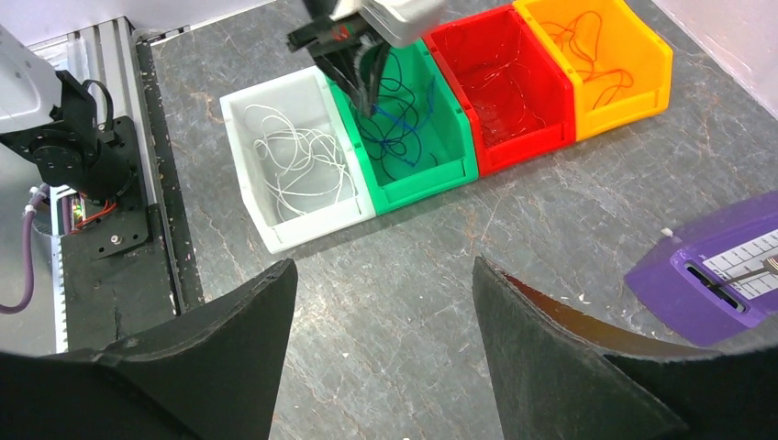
Check whether the width of the white bin near [290, 222] is under 2 inches. Yes or no?
Answer: no
Figure out the length of the white bin near [290, 222]. Reply in plain English.
Answer: It comes to about 7.3 inches.
Where along the depth axis is the white bin near [290, 222], counting from the camera? Reply in plain English.
Answer: Maybe 16.3 inches.
How far into the scene is the orange bin near [611, 55], counting from the camera? Reply in plain English.
Answer: Depth: 19.4 inches.
